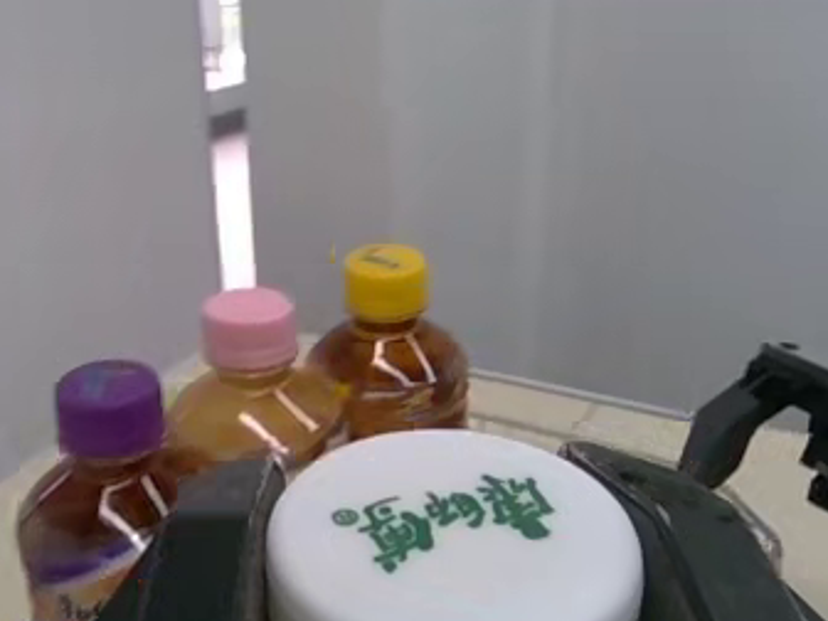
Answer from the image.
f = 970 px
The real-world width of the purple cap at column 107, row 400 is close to 2.9 cm.
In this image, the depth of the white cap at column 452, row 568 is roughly 7.6 cm.
